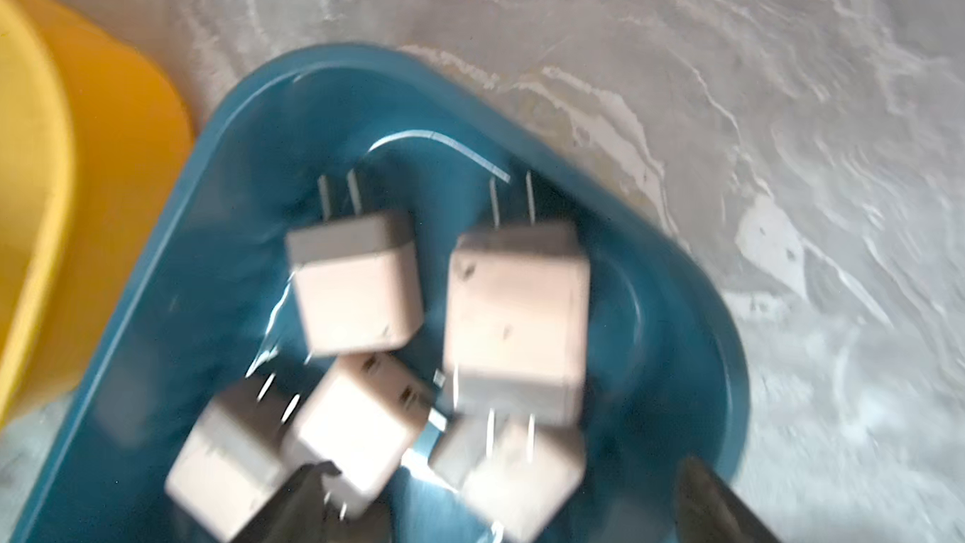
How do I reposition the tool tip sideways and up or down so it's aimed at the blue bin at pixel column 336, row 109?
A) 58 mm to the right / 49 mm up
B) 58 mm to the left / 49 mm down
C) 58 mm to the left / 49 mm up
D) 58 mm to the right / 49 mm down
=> C)
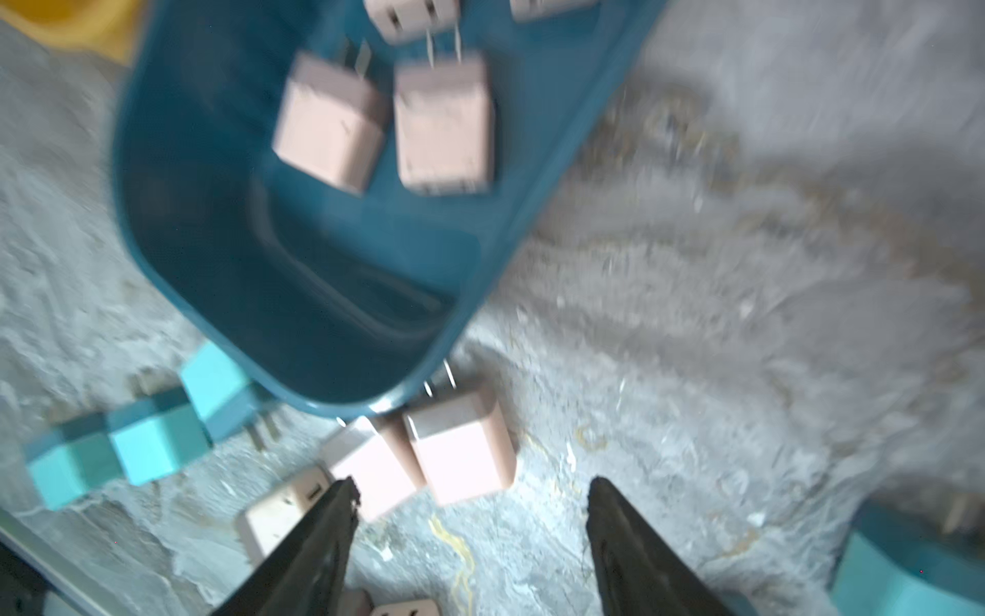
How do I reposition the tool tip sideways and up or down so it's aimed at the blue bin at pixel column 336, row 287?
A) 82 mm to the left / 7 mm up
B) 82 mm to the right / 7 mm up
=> A)
